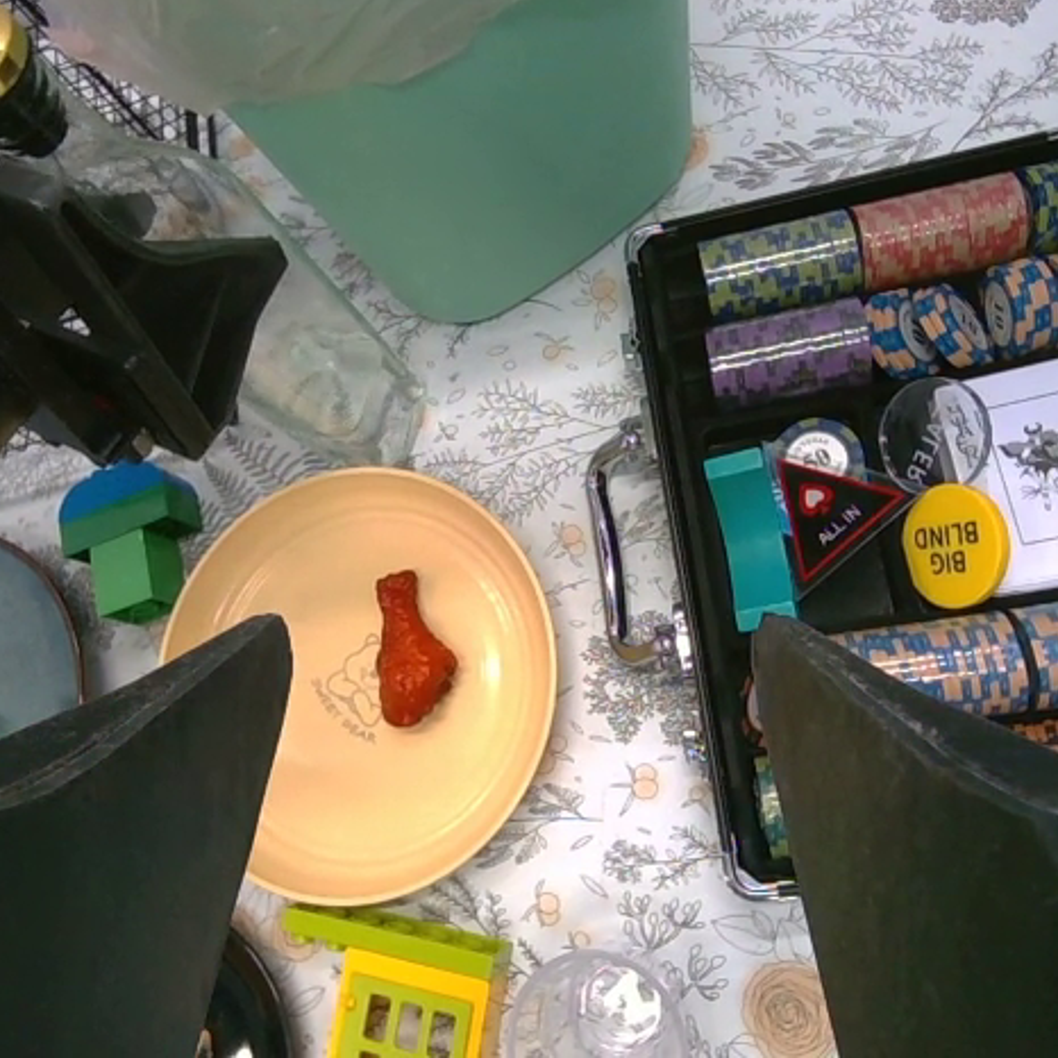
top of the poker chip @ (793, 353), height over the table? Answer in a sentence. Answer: It reaches 1.9 inches.
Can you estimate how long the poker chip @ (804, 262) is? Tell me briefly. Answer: Around 2.6 inches long.
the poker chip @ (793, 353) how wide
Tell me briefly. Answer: Around 1.4 inches, I'd say.
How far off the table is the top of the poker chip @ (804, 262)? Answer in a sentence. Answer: Its top is 1.9 inches up.
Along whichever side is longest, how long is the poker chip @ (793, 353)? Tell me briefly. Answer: Probably 2.6 inches.
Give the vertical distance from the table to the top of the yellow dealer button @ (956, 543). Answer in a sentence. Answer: Its top is 1.9 inches up.
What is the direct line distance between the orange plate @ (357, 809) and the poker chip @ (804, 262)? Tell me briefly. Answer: Around 12.5 inches, point to point.
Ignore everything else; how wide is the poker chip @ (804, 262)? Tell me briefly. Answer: Roughly 1.4 inches.
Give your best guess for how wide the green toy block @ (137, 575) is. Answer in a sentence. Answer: That'd be about 1.7 inches.
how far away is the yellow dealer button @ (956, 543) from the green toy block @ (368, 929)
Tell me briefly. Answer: Roughly 11.3 inches.
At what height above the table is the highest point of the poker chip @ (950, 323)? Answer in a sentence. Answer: It reaches 1.7 inches.
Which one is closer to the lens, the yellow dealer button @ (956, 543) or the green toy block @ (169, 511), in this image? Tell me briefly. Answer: The yellow dealer button.
